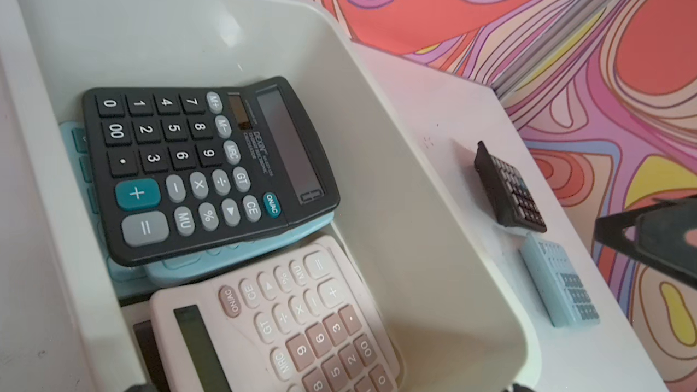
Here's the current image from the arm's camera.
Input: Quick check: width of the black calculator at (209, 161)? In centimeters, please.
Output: 15.1
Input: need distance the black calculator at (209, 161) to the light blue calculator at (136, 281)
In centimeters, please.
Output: 8.2
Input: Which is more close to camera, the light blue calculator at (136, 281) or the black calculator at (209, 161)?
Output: light blue calculator
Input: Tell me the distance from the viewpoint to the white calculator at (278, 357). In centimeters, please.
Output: 21.3
